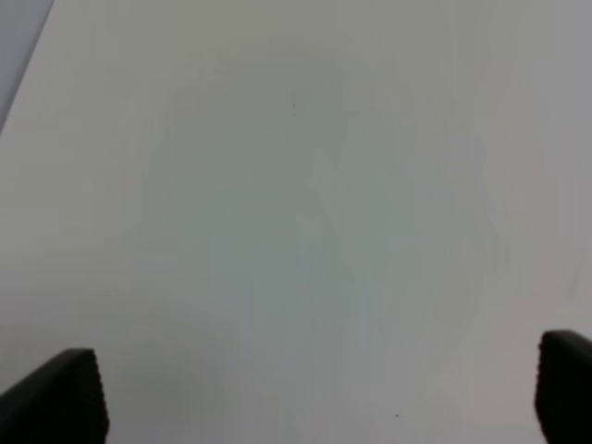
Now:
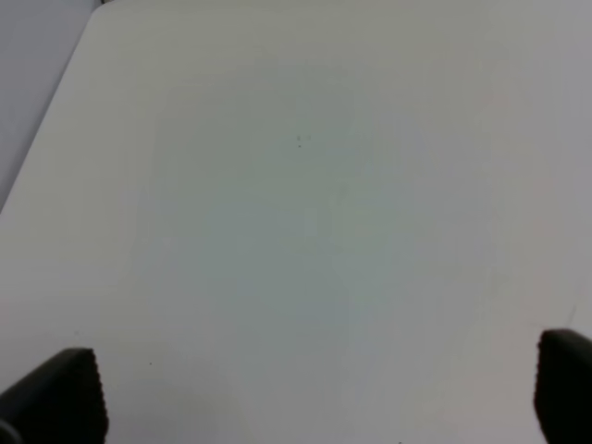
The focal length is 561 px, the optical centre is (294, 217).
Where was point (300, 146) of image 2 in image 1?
[295, 106]
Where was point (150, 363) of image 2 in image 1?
[142, 335]
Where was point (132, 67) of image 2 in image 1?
[117, 20]
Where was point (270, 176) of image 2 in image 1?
[264, 138]
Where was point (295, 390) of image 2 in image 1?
[291, 362]
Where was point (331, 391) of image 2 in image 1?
[327, 363]
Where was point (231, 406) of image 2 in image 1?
[226, 379]
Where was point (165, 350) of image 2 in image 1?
[157, 321]
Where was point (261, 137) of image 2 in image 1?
[254, 96]
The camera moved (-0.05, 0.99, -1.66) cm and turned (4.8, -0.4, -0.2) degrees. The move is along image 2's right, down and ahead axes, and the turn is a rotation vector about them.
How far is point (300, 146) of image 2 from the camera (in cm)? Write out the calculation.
In image 1: (295, 106)
Lens distortion: small
With the camera's turn undone = (295, 106) rotated by (-4.8, 0.4, 0.2) degrees = (299, 154)
Parallax in y = 154 - 146 = 8 px, too small to triangulate
Depth by eye: about 49.7 cm
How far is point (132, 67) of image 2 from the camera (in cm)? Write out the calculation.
In image 1: (117, 20)
Lens distortion: small
With the camera's turn undone = (117, 20) rotated by (-4.8, 0.4, 0.2) degrees = (126, 71)
Parallax in x = 126 - 132 = -6 px, too small to triangulate
Depth by eye: about 58.4 cm
